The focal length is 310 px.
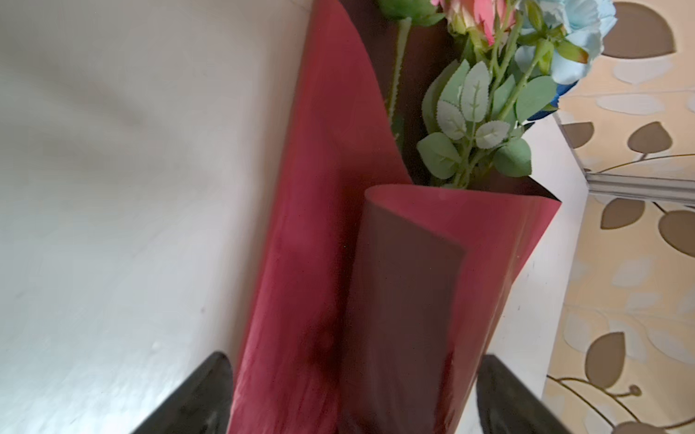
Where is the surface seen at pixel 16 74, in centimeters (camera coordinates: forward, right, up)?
(10.5, -11.2, 4.6)

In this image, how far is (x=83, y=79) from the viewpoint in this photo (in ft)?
0.380

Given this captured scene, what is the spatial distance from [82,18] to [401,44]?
0.171 metres

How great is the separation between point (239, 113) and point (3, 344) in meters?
0.120

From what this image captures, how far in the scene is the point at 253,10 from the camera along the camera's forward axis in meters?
0.150

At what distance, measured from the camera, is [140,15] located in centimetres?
12.3

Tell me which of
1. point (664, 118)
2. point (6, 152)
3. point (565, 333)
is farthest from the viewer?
point (565, 333)

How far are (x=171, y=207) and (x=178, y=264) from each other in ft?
0.084

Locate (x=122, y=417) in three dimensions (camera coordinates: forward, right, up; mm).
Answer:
(146, -99, -82)

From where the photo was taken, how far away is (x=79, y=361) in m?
0.132

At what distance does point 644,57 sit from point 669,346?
1.641 ft

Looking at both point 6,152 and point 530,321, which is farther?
point 530,321

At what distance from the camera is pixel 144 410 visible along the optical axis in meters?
0.151

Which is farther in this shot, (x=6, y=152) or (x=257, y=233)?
(x=257, y=233)

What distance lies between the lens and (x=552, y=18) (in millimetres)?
199

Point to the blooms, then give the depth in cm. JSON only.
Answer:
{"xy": [489, 38], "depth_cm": 21.3}

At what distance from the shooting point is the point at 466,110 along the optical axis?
0.224m

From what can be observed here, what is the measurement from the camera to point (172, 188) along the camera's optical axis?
0.142m
